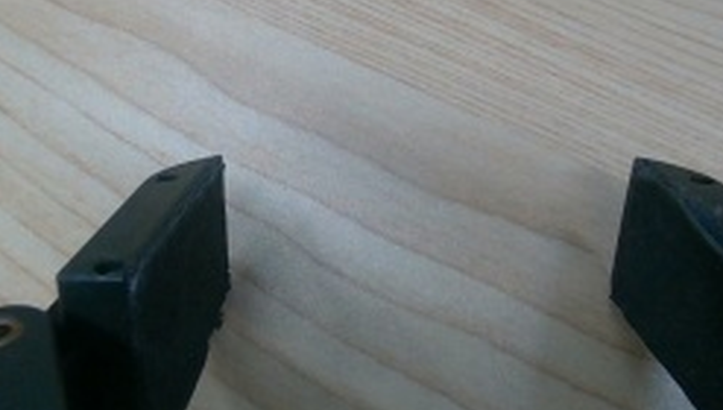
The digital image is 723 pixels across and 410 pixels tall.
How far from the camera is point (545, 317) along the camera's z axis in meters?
0.105

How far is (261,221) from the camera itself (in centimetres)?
11.3

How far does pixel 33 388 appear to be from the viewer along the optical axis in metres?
0.057

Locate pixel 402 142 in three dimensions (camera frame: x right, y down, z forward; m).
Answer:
(0.008, -0.012, 0.120)

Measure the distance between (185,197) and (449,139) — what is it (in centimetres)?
5.7

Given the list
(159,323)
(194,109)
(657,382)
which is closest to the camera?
(159,323)

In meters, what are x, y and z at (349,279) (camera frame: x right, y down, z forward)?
(-0.002, 0.012, 0.108)

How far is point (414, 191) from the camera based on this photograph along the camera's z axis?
116mm

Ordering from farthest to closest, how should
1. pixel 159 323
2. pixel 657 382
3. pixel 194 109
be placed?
pixel 194 109 > pixel 657 382 > pixel 159 323

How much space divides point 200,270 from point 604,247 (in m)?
0.069

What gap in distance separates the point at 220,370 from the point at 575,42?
0.094 meters

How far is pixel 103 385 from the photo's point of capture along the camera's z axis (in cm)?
6.8

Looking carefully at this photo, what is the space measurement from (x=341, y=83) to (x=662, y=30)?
69mm

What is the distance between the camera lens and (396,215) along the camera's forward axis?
113 mm

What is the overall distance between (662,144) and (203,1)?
99 millimetres

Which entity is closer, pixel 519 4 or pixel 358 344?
pixel 358 344

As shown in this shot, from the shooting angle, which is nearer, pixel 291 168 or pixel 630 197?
pixel 630 197

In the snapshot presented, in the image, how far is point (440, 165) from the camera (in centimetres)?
11.8

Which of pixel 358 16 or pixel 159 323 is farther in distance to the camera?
pixel 358 16

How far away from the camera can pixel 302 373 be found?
102mm

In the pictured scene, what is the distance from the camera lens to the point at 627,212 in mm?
89

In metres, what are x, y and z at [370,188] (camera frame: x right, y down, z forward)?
(0.002, -0.003, 0.116)

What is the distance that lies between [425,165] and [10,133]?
3.15 inches
